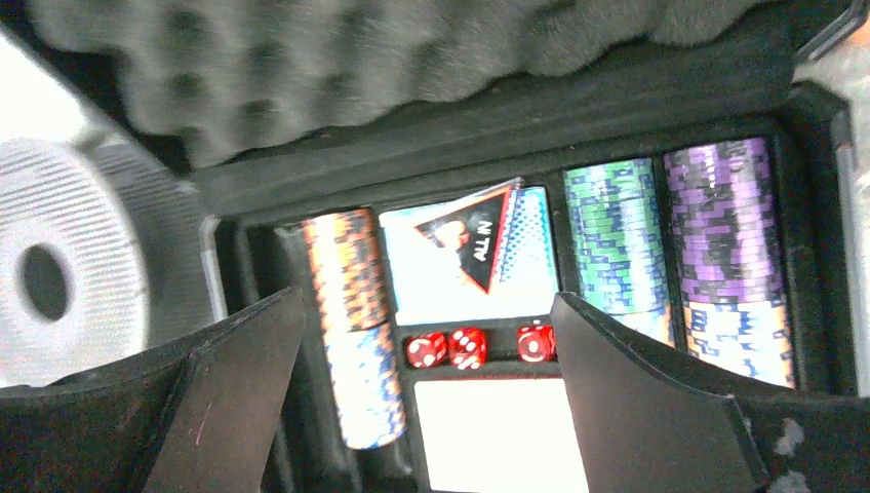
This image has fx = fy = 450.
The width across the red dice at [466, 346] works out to 2.1 cm.
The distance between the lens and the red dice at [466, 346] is 24.8 cm.
